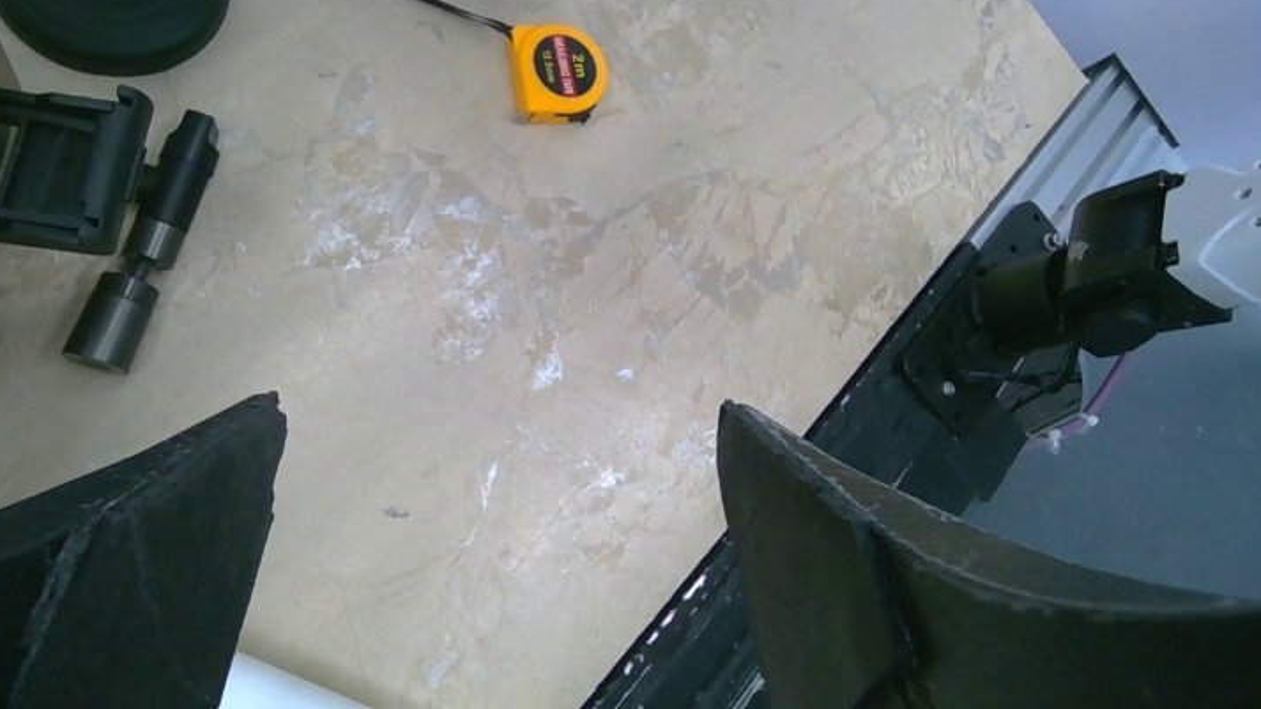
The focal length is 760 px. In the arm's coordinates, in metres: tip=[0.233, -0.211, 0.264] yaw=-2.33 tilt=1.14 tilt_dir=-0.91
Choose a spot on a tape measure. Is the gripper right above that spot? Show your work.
Tape measure: at (559, 71)
Where the gripper would land: (361, 469)
Gap right in the picture ~ 0.096 m
Gap up in the picture ~ 0.227 m
Picture right, in the arm's axes = (cos(yaw), sin(yaw)) = (cos(-2.33), sin(-2.33)) = (-0.688, -0.725)
Picture up, in the arm's axes = (-sin(yaw), cos(yaw)) = (0.725, -0.688)
Move = gap right * picture right + gap up * picture up = 0.096 * (-0.688, -0.725) + 0.227 * (0.725, -0.688) = (0.099, -0.226) m
Target = tip + move = (0.233, -0.211) + (0.099, -0.226) = (0.332, -0.437) m
Length of the move = sqrt(0.099**2 + (-0.226)**2) = 0.247 m
Lined up (within 0.02 m)? 0.247 >= 0.02, so no
